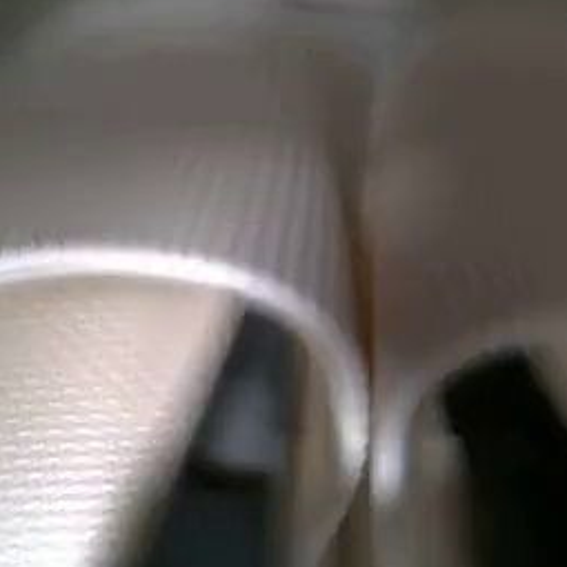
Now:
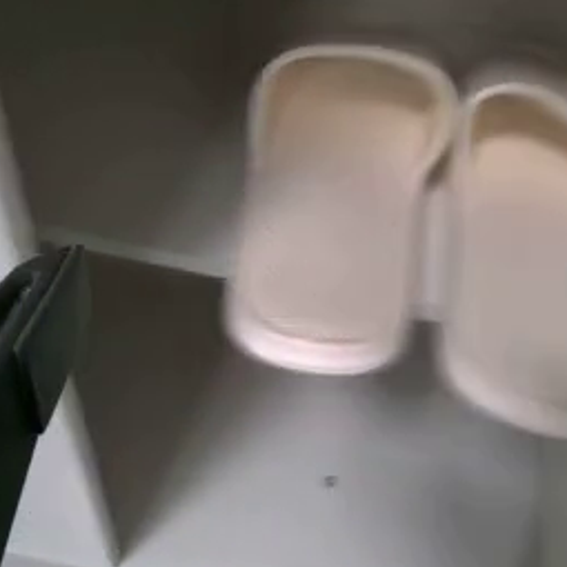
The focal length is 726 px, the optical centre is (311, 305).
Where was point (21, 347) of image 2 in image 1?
on the gripper
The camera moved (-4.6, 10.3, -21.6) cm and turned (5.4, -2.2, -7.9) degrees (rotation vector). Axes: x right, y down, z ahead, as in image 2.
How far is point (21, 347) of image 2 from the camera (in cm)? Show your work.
Same point in image 1: it moves with the camera, so can't triangulate
Depth by eye ≈ 9.7 cm
